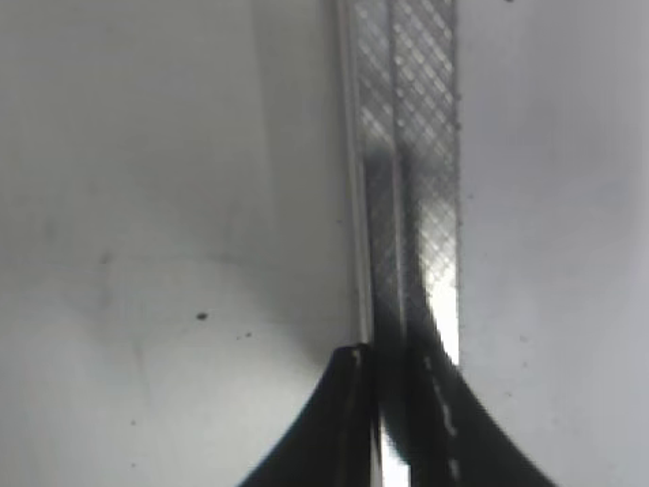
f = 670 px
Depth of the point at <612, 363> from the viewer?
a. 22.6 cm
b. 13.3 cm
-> b
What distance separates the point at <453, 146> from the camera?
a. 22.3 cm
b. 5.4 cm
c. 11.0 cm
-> c
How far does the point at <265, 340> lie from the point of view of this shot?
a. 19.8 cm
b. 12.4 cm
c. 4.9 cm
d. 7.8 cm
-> b
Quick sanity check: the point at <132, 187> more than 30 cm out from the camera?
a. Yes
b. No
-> b
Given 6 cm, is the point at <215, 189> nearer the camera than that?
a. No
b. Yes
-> a
